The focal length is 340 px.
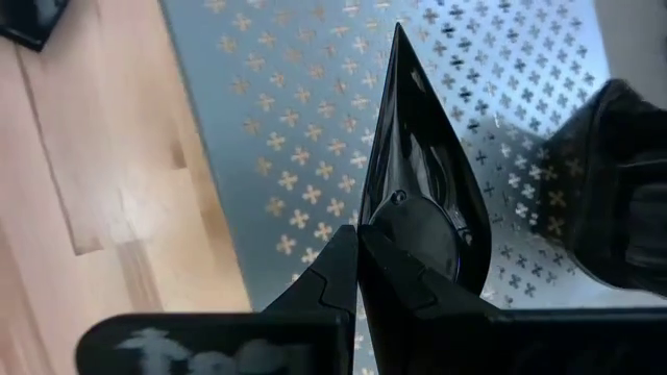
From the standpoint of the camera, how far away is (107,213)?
0.25m

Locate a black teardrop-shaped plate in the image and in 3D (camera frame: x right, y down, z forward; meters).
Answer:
(423, 198), at (0.029, 0.004, 0.106)

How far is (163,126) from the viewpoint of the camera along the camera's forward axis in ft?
0.85

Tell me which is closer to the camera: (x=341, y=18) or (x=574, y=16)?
(x=341, y=18)

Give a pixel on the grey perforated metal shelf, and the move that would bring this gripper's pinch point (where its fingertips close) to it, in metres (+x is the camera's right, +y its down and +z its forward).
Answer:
(312, 124), offset (-0.018, -0.044, 0.031)

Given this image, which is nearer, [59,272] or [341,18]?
[341,18]

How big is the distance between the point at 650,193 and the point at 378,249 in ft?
0.46

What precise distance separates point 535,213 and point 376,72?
0.11 metres

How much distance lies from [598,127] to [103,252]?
0.31m

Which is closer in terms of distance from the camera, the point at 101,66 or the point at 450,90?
the point at 450,90

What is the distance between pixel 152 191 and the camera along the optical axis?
25.7cm

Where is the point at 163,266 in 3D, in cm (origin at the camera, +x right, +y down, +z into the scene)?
(-12.8, 6.1, 25.8)

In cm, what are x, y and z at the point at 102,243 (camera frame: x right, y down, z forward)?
(-16.6, 4.1, 24.5)

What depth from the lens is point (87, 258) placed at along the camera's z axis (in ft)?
0.79

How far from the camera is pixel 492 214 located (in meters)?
0.17

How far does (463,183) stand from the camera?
0.11 meters

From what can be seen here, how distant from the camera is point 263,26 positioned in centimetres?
13.4

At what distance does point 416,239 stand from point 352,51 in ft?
0.29

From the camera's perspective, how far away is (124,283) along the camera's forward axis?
24.8cm
